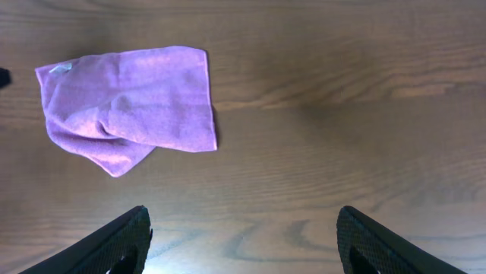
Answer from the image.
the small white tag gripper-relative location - 11.6 in left, 0.2 in up, 13.3 in forward.
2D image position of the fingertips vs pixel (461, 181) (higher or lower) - Lower.
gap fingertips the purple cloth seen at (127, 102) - 13.0 in.
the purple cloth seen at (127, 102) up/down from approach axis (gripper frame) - 1.4 in down.
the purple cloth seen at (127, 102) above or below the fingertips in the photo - Above.
